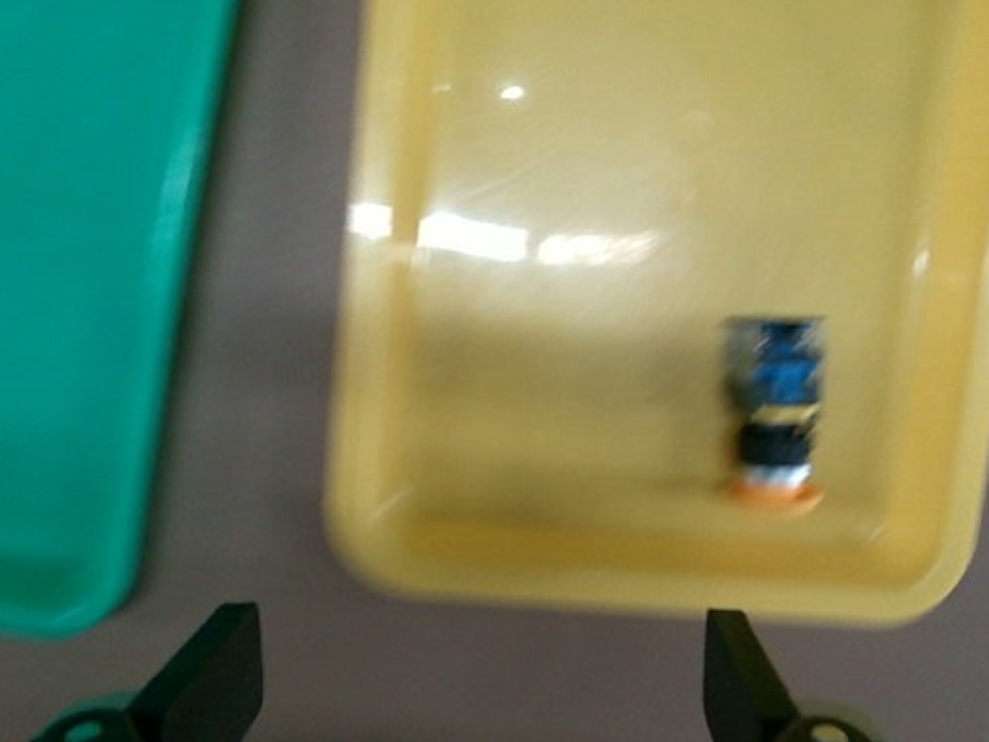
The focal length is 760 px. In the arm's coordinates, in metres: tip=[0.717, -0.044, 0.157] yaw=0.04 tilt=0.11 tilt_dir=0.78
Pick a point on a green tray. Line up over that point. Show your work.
Green tray: at (71, 0)
Where the gripper would land: (481, 475)
Offset right in the image ≈ -0.160 m
Offset up in the image ≈ 0.195 m
Image right, in the arm's axes = (cos(yaw), sin(yaw)) = (cos(0.04), sin(0.04)) = (0.999, 0.040)
Image up, in the arm's axes = (-sin(yaw), cos(yaw)) = (-0.040, 0.999)
Move = offset right · image right + offset up · image up = -0.160 · (0.999, 0.040) + 0.195 · (-0.040, 0.999) = (-0.168, 0.188) m
Target = tip + move = (0.717, -0.044) + (-0.168, 0.188) = (0.549, 0.144) m
Distance to move = √((-0.168)² + 0.188²) = 0.252 m
Lined up before the move (within 0.02 m)? 0.252 ≥ 0.02, so no
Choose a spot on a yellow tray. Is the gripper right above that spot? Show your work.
Yellow tray: at (666, 108)
Where the gripper would land: (481, 475)
Offset right in the image ≈ 0.079 m
Offset up in the image ≈ 0.154 m
Image right, in the arm's axes = (cos(yaw), sin(yaw)) = (cos(0.04), sin(0.04)) = (0.999, 0.040)
Image up, in the arm's axes = (-sin(yaw), cos(yaw)) = (-0.040, 0.999)
Move = offset right · image right + offset up · image up = 0.079 · (0.999, 0.040) + 0.154 · (-0.040, 0.999) = (0.073, 0.157) m
Target = tip + move = (0.717, -0.044) + (0.073, 0.157) = (0.790, 0.113) m
Distance to move = √(0.073² + 0.157²) = 0.173 m
Lined up (within 0.02 m)? 0.173 ≥ 0.02, so no
